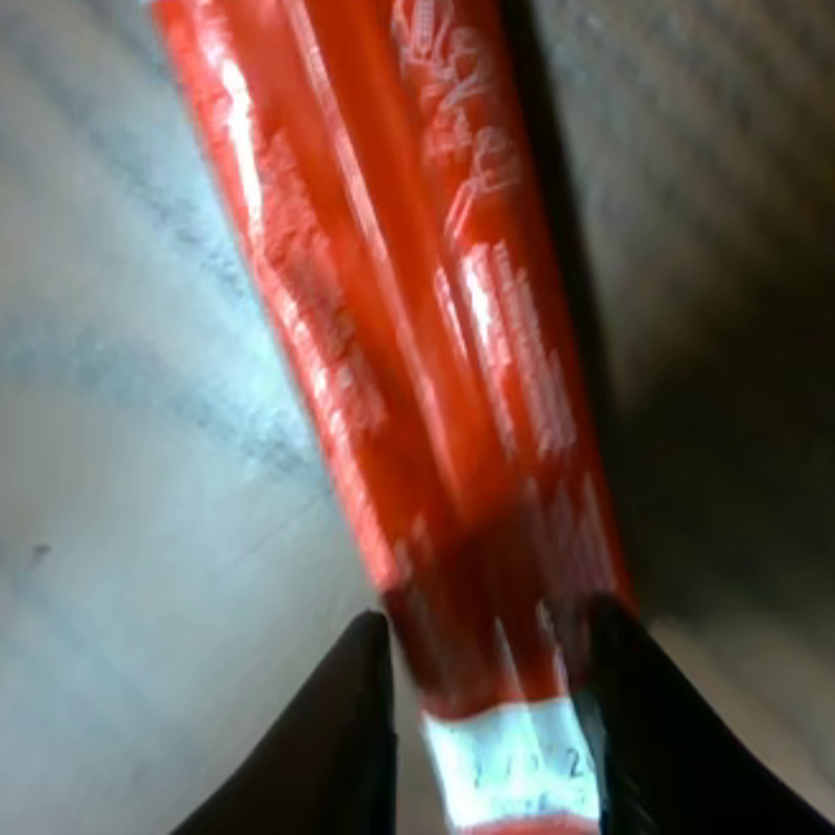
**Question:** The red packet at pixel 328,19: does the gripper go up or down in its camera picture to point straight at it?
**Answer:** Up.

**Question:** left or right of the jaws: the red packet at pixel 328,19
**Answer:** Left.

